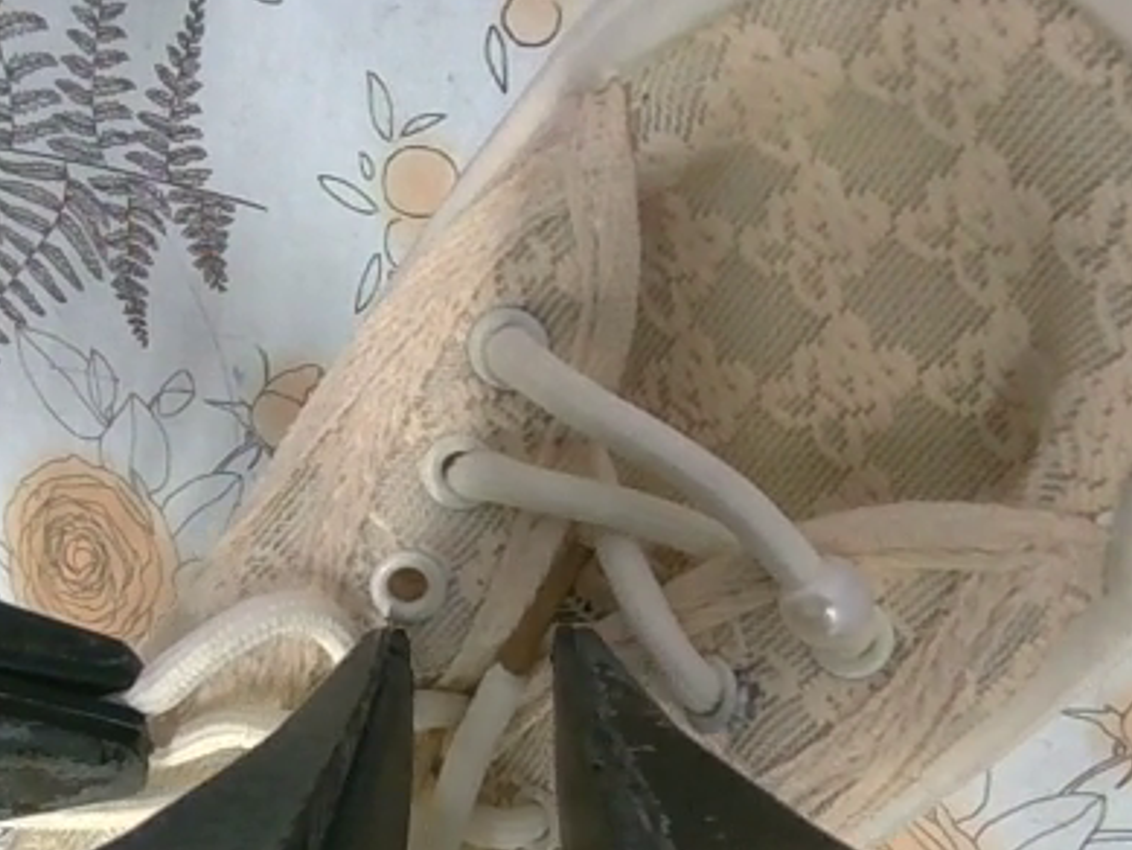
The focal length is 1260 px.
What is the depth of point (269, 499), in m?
0.156
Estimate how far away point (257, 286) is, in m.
0.209
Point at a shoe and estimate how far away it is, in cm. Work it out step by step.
Location: (897, 298)
Edge pixels: (467, 181), (1115, 655)
Span in pixels = sqrt((1115 - 467)**2 + (655 - 181)**2) = 803 px
Physical span ~ 8.7 cm
Distance = focal length * physical span / span in pixels = 1260 * 8.7 / 803 = 13.7 cm
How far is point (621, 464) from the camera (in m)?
0.140
